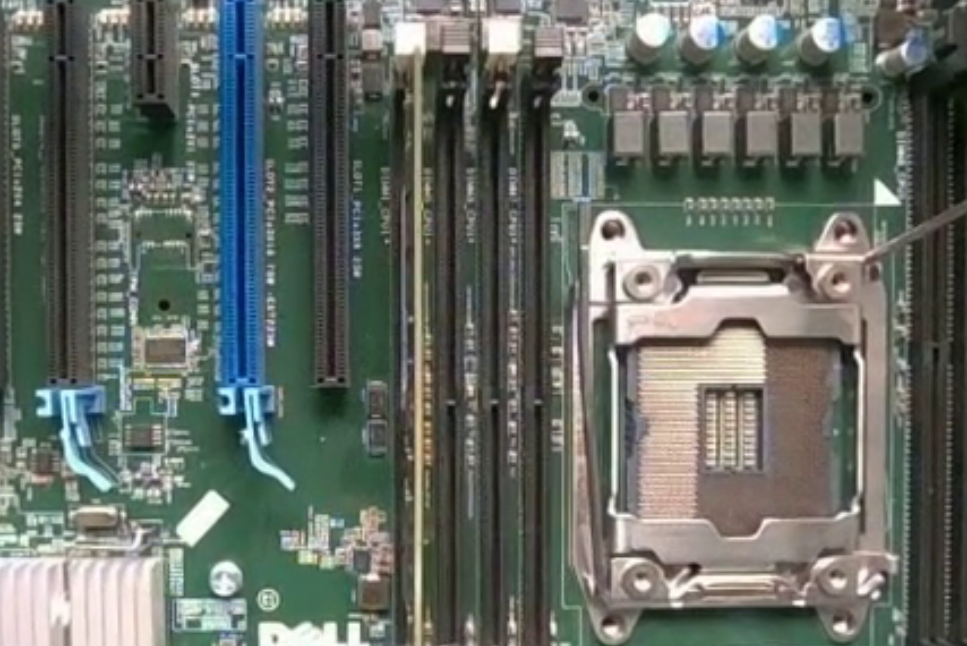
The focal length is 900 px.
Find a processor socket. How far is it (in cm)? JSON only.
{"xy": [728, 372], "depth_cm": 21.0}
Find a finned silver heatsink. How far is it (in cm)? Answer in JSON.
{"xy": [69, 631], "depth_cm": 20.6}
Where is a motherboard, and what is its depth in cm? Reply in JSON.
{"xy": [596, 293], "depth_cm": 21.1}
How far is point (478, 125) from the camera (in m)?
0.210
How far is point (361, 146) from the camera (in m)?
0.212
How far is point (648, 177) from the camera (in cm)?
21.2
